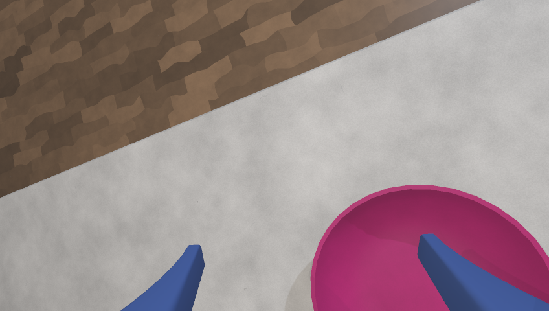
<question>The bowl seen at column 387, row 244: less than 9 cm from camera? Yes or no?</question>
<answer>no</answer>
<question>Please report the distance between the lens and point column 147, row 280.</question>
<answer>28.8 cm or so.</answer>
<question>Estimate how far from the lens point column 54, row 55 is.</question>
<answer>The depth is 123.7 cm.</answer>
